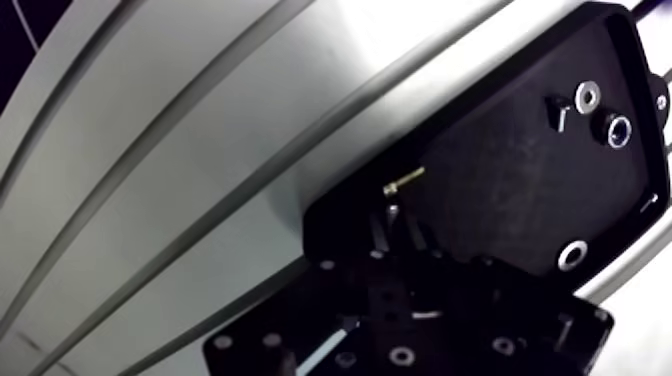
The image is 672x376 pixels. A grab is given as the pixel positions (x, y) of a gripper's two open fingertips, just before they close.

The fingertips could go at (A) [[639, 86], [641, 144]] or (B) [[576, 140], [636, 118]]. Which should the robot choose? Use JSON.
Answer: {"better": "B", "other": "misses"}

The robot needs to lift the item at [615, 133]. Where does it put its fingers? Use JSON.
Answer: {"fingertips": [[594, 161], [620, 92]]}

